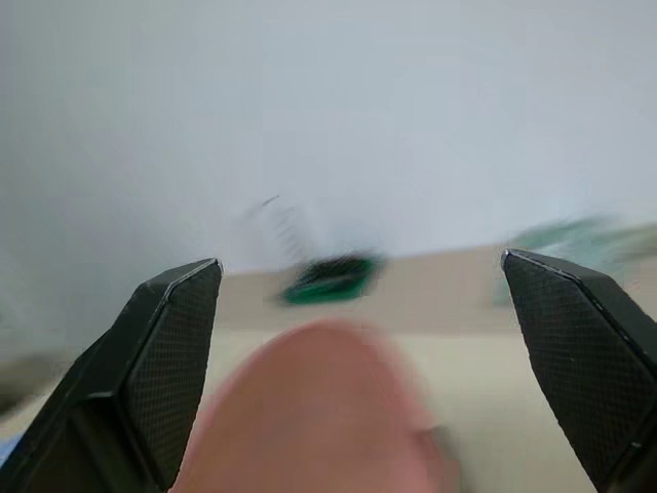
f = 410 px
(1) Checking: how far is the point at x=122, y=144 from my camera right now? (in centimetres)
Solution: 84.6
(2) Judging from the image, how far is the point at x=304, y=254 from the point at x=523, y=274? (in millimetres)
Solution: 706
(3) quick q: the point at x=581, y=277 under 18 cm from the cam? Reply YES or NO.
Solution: YES.
